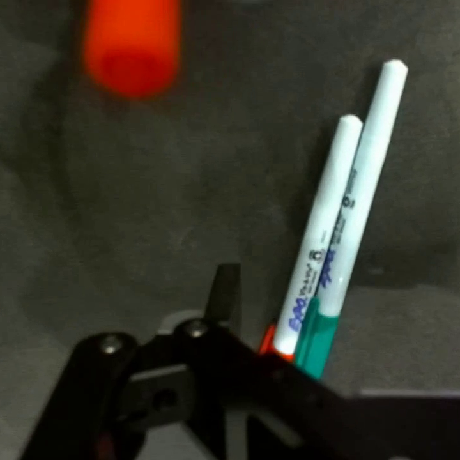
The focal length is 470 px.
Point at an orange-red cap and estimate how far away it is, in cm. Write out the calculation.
Location: (133, 26)
Edge pixels: (84, 48), (179, 48)
Size in the image = 179 − 84 = 95 px
True size ≈ 3.2 cm
Distance = focal length × true size / size in the image = 470 × 3.2 / 95 = 15.8 cm
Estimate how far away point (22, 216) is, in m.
0.178
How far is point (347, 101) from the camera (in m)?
0.160
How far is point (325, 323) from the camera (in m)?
0.178
